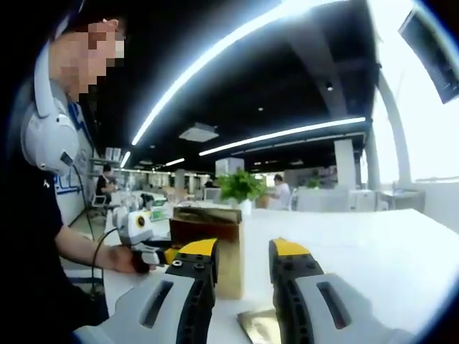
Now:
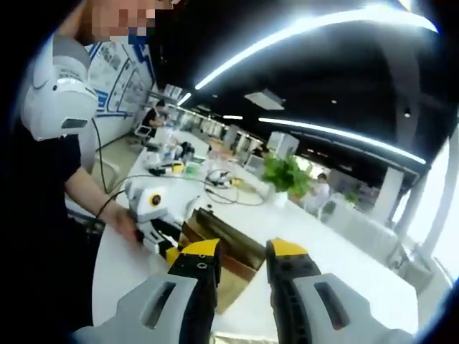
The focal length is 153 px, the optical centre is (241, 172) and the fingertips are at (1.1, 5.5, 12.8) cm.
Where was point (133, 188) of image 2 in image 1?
[119, 217]
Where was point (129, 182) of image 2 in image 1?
[115, 214]
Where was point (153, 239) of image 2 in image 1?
[149, 250]
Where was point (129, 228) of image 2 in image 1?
[126, 258]
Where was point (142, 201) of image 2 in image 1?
[130, 223]
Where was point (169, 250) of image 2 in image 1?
[167, 251]
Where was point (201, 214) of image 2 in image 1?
[184, 208]
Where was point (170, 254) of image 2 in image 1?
[168, 254]
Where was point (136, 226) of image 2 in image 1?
[132, 249]
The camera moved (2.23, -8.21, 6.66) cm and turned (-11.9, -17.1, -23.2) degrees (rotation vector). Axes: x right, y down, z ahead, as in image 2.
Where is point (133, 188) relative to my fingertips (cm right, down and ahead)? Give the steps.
Same point in image 1: (119, 217)
Lens distortion: too large to triangulate
Depth by eye ≈ 23.1 cm
Right of the camera ≈ -20.0 cm
Down from the camera ≈ 2.9 cm
From the fingertips = (right, down, depth) - fingertips = (-20.0, 2.9, 23.1) - (1.1, 5.5, 12.8) = (-21.1, -2.6, 10.3) cm
Would closing now pinch that exact spot? no
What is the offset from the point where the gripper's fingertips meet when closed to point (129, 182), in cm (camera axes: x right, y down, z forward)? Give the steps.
Same point in image 1: (115, 214)
Lens distortion: too large to triangulate
Depth by eye ≈ 23.2 cm
Right of the camera ≈ -21.3 cm
Down from the camera ≈ 1.9 cm
From the fingertips = (right, down, depth) - fingertips = (-21.3, 1.9, 23.2) - (1.1, 5.5, 12.8) = (-22.4, -3.6, 10.4) cm
Would closing now pinch that exact spot? no
